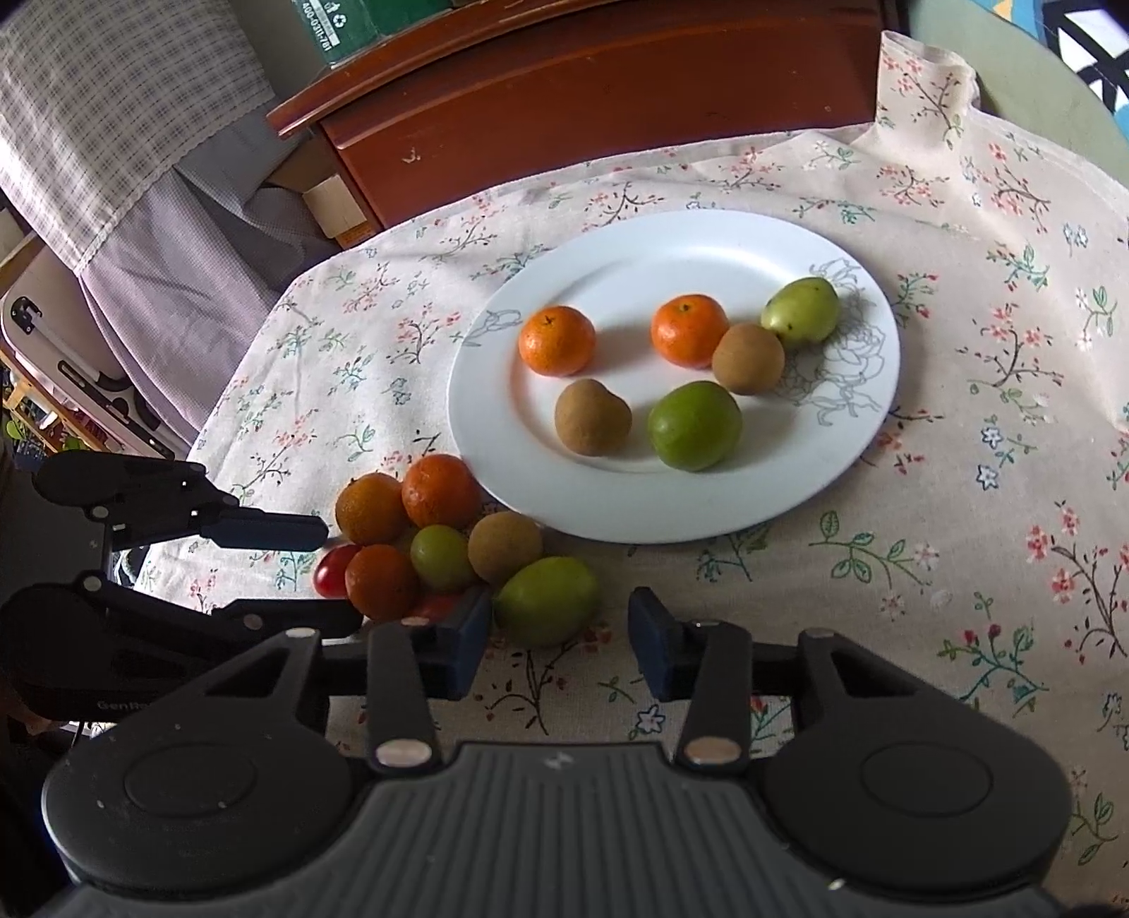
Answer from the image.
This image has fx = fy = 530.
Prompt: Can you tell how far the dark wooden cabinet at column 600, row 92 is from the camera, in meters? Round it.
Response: 0.29m, roughly.

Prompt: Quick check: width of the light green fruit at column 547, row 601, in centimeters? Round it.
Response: I'd estimate 3cm.

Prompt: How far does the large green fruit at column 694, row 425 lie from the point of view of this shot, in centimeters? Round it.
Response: Around 17cm.

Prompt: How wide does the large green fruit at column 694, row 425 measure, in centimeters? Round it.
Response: Close to 3cm.

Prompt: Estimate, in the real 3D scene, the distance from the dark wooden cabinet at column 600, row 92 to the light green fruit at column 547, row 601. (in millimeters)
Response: About 335mm.

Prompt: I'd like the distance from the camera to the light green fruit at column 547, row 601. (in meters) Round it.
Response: 0.16m, roughly.

